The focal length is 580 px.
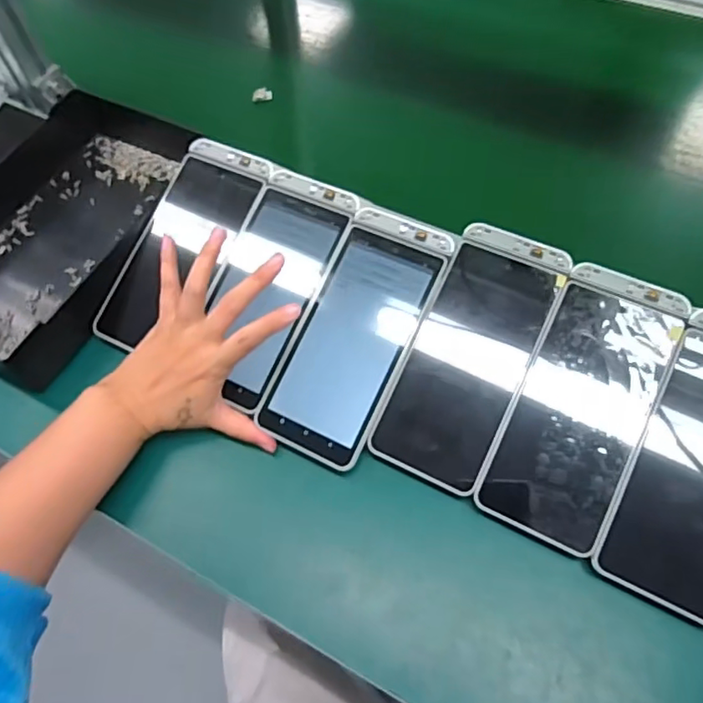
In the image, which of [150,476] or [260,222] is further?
[260,222]

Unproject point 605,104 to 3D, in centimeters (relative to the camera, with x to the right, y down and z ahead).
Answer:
(49.9, -48.4, 114.9)

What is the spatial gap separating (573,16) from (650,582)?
3.652ft

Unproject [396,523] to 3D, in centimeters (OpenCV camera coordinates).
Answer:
(3.0, 11.5, 39.3)

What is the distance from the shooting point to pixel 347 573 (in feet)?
1.261

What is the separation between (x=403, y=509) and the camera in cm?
39.6

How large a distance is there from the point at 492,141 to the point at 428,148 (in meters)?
0.152

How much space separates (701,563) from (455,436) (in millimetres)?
164

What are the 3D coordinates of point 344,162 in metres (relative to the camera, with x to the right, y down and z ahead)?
(-0.017, -0.464, 1.433)

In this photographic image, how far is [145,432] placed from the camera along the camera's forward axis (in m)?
0.408

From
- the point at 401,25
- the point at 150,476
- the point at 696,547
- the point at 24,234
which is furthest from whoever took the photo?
the point at 401,25

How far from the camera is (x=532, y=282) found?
417mm

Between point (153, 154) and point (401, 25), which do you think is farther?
point (401, 25)

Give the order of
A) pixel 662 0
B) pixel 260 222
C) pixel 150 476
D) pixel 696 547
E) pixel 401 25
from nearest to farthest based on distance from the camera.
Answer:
pixel 696 547 → pixel 150 476 → pixel 260 222 → pixel 662 0 → pixel 401 25

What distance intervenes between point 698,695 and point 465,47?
4.060 ft

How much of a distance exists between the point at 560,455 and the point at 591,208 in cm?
102.6

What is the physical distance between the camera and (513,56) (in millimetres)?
1213

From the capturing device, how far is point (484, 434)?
397 millimetres

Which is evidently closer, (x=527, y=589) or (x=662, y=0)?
(x=527, y=589)

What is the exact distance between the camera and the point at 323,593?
1.244 feet

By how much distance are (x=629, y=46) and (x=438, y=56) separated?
0.388m

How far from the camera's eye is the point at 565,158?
1.253 metres

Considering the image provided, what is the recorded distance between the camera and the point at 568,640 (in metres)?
0.359
